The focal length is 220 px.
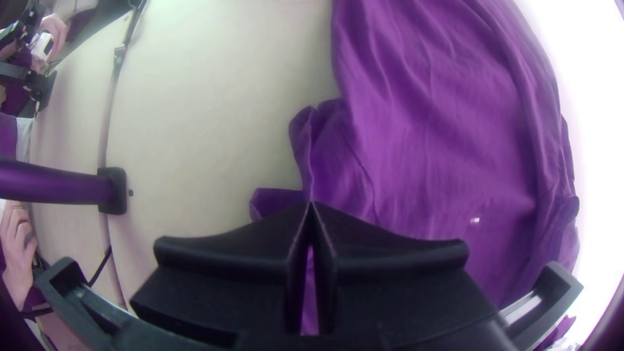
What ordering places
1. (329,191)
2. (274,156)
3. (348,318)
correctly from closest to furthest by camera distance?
1. (348,318)
2. (329,191)
3. (274,156)

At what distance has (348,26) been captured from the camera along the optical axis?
0.157m

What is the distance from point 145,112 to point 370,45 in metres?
0.208

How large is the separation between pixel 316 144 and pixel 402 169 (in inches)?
2.46

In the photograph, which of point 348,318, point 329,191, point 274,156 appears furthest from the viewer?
point 274,156

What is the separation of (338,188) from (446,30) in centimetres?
19.4

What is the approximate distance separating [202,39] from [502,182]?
318mm

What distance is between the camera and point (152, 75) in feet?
0.574

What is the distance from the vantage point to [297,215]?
8.2cm

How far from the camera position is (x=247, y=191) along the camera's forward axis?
157 mm

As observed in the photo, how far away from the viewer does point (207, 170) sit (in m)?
0.160

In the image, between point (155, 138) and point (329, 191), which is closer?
point (329, 191)

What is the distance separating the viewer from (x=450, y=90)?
0.511 ft

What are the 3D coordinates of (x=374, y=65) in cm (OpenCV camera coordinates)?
(4.3, -5.9, 14.6)

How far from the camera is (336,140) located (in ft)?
0.429

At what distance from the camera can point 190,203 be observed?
15.5cm

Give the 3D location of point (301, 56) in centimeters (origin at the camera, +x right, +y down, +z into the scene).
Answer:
(-1.0, -7.8, 17.7)

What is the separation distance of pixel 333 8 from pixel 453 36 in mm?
126

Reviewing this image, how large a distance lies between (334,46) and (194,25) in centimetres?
15.5

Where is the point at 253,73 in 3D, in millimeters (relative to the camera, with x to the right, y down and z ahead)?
(-49, -63, 174)

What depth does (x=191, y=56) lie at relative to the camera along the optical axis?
0.178 metres

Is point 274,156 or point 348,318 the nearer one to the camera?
point 348,318

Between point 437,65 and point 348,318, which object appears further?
point 437,65
